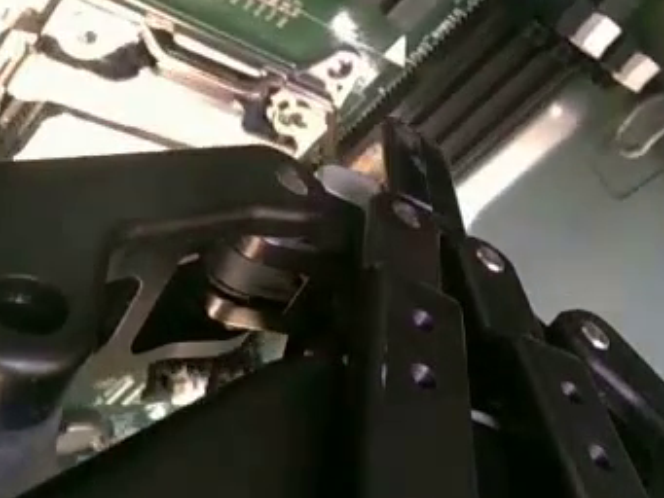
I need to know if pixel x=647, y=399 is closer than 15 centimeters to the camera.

yes

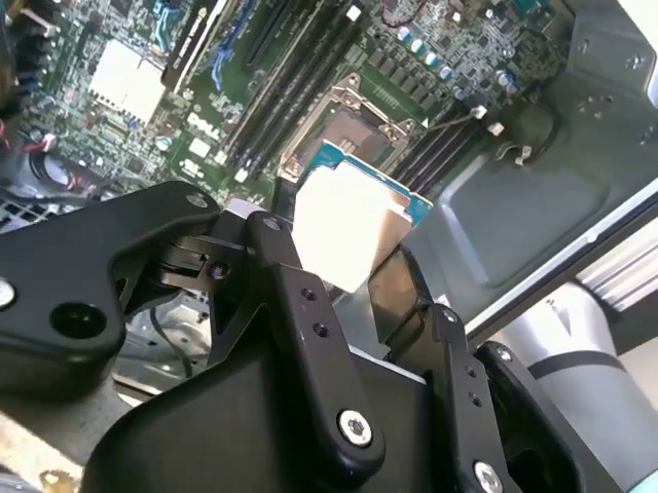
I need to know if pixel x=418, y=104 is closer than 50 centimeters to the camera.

yes

